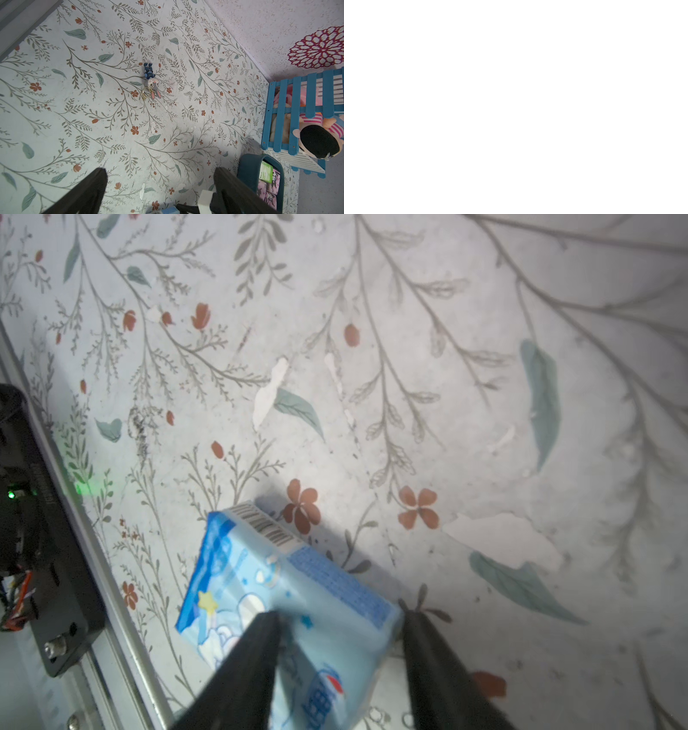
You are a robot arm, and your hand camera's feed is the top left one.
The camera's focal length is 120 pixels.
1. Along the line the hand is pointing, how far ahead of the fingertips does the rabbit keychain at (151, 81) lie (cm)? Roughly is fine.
20 centimetres more.
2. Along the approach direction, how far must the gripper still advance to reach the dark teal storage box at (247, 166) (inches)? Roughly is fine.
I'd say 8 inches.
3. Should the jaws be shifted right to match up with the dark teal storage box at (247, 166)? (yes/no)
yes
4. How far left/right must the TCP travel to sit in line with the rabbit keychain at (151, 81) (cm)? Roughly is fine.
3 centimetres left or so.
